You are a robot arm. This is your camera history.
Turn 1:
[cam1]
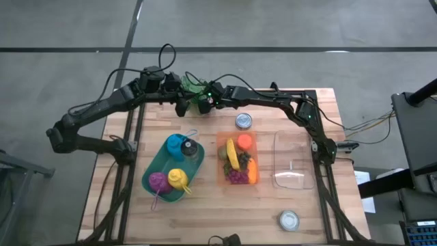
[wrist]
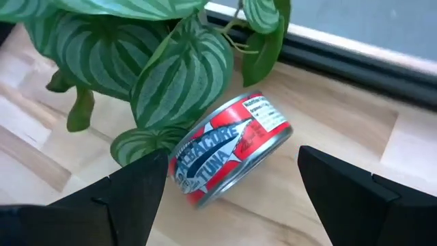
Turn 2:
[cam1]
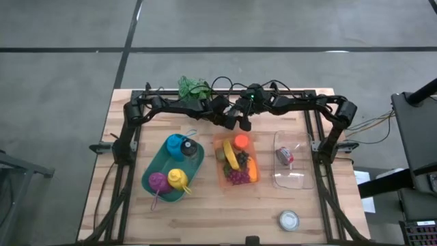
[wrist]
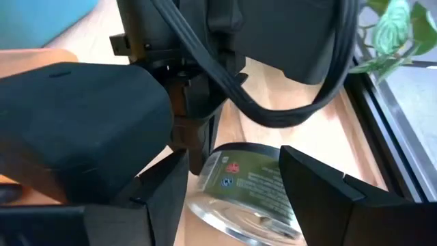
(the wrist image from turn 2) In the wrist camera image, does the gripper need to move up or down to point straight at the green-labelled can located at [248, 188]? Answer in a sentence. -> In the gripper's camera frame, the direction toward the green-labelled can located at [248, 188] is down.
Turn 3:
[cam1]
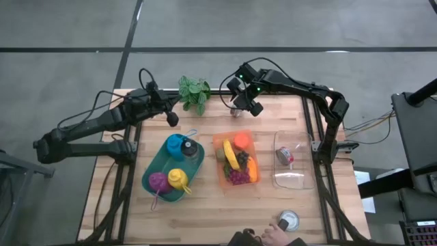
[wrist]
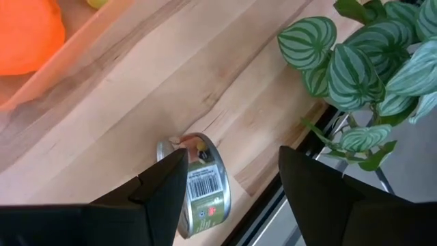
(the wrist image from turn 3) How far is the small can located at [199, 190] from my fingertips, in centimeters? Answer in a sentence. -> The separation between the fingertips and the small can located at [199, 190] measures 6.4 cm.
